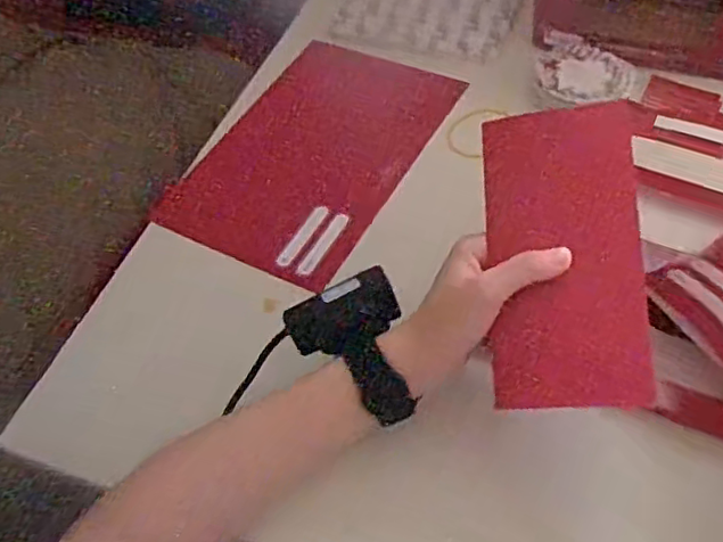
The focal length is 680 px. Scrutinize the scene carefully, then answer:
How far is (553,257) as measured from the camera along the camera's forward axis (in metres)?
0.373

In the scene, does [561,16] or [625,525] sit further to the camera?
[561,16]

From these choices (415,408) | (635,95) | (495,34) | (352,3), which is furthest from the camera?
(352,3)

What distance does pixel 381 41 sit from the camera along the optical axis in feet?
2.176

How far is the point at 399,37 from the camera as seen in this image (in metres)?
0.667

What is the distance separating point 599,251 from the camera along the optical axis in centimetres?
37.0

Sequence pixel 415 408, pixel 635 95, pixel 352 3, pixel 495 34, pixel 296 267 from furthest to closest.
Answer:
pixel 352 3 > pixel 495 34 > pixel 635 95 > pixel 296 267 > pixel 415 408

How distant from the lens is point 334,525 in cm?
41.2

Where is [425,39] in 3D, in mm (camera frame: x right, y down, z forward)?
(62, -223, 661)

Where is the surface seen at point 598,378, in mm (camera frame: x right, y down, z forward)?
(129, 59, 365)

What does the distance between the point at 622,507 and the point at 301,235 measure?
1.008 ft

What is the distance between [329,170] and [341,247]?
0.086 meters

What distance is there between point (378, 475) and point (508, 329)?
0.123m

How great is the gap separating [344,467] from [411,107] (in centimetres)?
33.9

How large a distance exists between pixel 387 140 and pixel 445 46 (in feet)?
0.408

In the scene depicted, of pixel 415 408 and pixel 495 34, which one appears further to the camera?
pixel 495 34

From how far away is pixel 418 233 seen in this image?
0.546 m

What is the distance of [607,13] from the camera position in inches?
24.49

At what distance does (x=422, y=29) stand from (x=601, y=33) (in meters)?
0.169

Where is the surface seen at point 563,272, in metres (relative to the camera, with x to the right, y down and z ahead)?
(0.112, 0.001, 0.373)

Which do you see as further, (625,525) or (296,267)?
(296,267)

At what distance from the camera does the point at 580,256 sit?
373 mm

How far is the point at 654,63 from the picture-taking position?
0.621m
